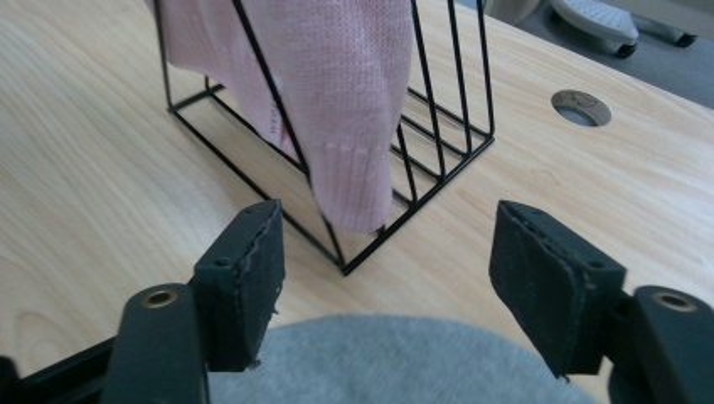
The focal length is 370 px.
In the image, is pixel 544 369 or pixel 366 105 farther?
pixel 544 369

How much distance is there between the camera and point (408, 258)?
0.213 metres

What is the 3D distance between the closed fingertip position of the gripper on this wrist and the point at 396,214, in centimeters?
11.9

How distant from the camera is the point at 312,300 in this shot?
19.4cm

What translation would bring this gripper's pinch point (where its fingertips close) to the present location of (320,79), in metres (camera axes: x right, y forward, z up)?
(-0.022, 0.028, 0.053)

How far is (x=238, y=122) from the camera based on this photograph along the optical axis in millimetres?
275

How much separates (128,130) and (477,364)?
0.893ft

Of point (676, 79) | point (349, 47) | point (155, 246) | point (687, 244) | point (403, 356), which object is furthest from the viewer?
point (676, 79)

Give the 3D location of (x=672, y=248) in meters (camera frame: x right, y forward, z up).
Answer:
(0.199, 0.228, -0.029)

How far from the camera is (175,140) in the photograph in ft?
0.851

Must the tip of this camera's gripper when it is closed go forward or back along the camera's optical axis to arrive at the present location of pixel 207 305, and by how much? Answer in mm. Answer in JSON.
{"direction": "back", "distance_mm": 41}

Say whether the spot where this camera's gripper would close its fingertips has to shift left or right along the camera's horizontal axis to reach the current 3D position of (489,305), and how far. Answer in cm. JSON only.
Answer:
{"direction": "right", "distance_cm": 6.3}

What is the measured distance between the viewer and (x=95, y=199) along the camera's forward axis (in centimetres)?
22.5

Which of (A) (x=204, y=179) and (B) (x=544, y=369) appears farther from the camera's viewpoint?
(A) (x=204, y=179)

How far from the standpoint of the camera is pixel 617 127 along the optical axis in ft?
0.976

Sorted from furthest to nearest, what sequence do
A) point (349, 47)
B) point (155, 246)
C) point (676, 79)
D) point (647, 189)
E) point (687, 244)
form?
point (676, 79)
point (647, 189)
point (687, 244)
point (155, 246)
point (349, 47)

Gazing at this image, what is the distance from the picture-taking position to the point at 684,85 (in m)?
1.378

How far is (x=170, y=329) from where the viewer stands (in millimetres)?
62

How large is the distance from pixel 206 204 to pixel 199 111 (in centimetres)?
9.2

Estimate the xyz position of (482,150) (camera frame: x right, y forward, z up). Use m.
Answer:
(0.093, 0.269, 0.038)

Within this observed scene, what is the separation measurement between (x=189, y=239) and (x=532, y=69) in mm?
328

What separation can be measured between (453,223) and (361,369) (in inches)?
4.20

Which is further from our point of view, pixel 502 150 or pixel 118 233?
pixel 502 150

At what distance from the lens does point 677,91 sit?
135.2 centimetres

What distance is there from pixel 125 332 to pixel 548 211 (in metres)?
0.245

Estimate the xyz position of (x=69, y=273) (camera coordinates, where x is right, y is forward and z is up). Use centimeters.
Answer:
(-15.4, 19.5, -3.9)

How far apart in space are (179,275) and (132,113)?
0.150 m
